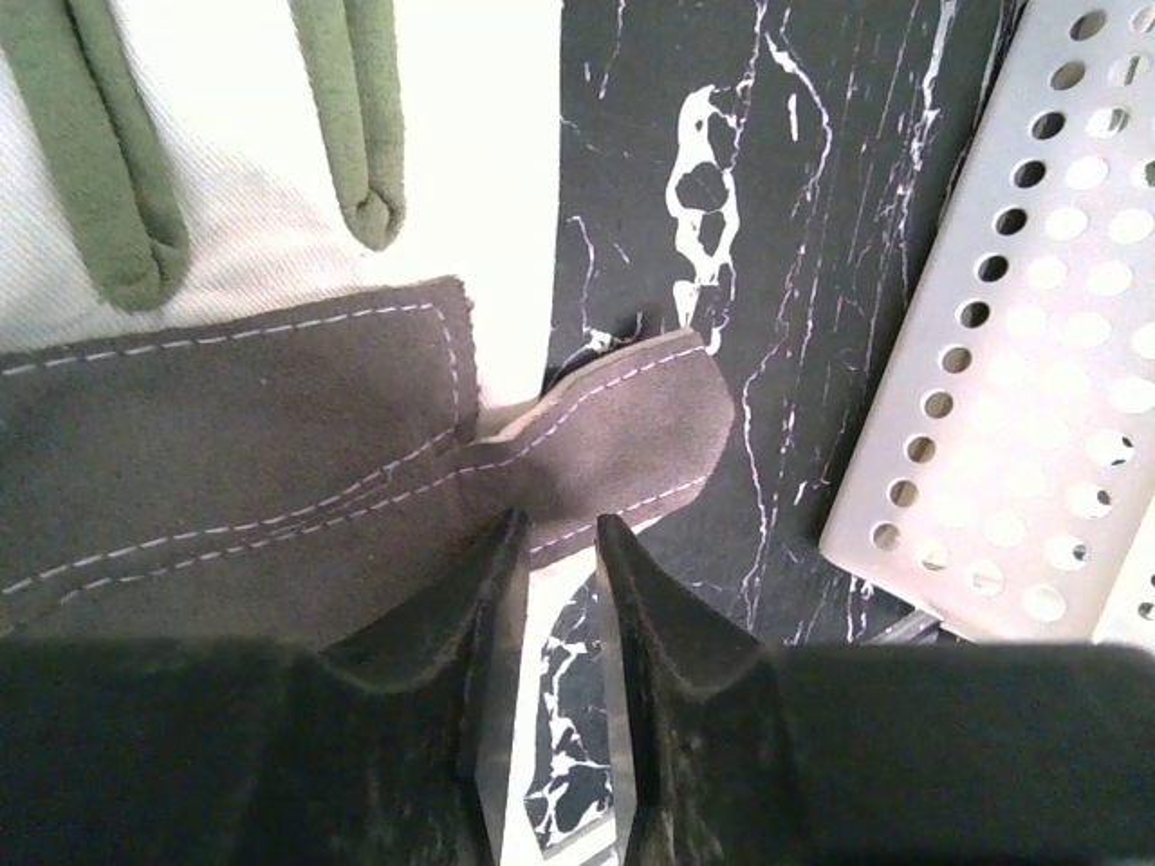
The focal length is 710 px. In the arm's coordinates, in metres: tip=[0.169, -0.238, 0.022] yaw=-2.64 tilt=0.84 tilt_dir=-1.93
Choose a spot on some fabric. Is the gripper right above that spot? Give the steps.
Fabric: pixel (62, 44)
Where the gripper would land: (558, 527)
Error right in the picture ≈ -0.071 m
Error up in the picture ≈ 0.085 m
Picture right, in the arm's axes = (cos(yaw), sin(yaw)) = (cos(-2.64), sin(-2.64)) = (-0.877, -0.481)
Picture up, in the arm's axes = (-sin(yaw), cos(yaw)) = (0.481, -0.877)
Move = error right × picture right + error up × picture up = -0.071 × (-0.877, -0.481) + 0.085 × (0.481, -0.877) = (0.103, -0.040) m
Goal = tip + move = (0.169, -0.238) + (0.103, -0.040) = (0.272, -0.278) m
Length of the move = √(0.103² + (-0.040)²) = 0.110 m
Lined up (within 0.02 m)? 0.110 ≥ 0.02, so no
